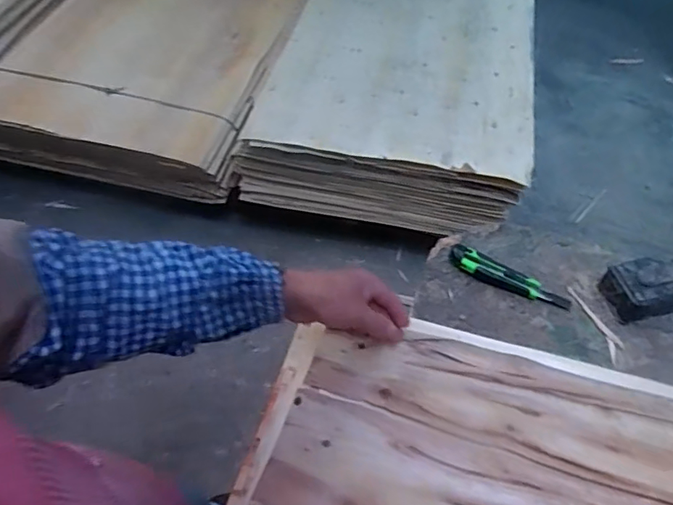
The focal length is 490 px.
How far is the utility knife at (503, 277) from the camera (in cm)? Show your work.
Edge pixels: (450, 251), (568, 310)
Actual size across the line of sight: about 20.0 cm
Apparent size = sqrt((568 - 450)^2 + (310 - 251)^2) = 132 px
Depth = focal length * actual size / apparent size = 490 * 20.0 / 132 = 74.2 cm
